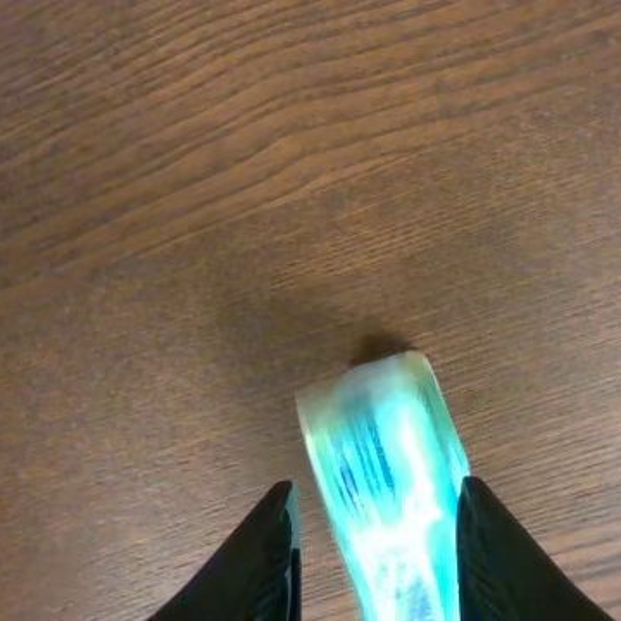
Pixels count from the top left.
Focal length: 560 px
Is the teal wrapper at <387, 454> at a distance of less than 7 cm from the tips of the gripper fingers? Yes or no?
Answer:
Yes.
